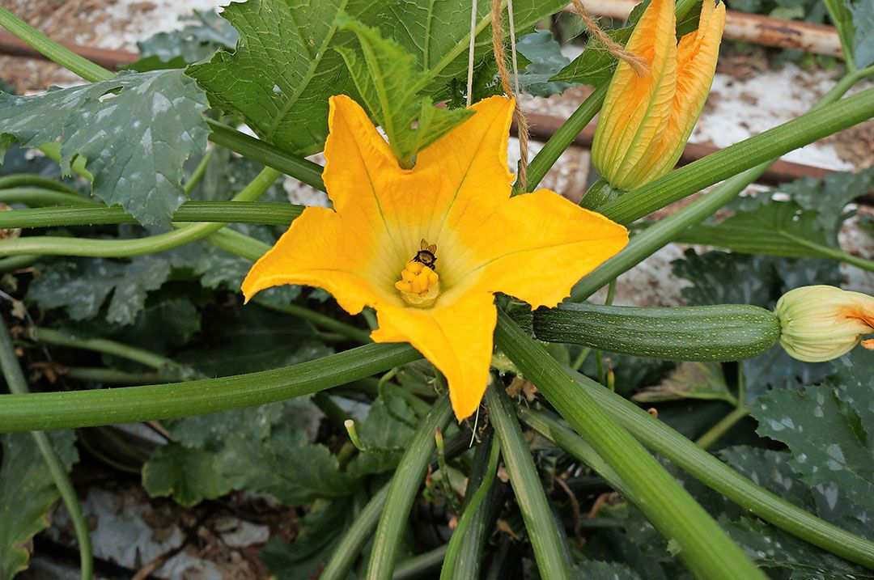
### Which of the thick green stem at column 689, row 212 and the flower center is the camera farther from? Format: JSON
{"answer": "thick green stem"}

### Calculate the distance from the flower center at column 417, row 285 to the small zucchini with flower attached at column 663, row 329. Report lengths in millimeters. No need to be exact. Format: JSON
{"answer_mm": 120}

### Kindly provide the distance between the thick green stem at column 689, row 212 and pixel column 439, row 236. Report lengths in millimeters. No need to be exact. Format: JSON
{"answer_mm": 166}

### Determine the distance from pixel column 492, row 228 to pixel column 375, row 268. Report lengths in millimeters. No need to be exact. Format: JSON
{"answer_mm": 57}

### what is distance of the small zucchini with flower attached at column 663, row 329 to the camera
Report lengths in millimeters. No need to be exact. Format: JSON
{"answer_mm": 513}

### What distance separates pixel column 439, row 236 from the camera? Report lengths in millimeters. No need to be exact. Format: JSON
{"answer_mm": 509}

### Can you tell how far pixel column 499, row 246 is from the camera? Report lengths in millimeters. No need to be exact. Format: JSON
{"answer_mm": 480}

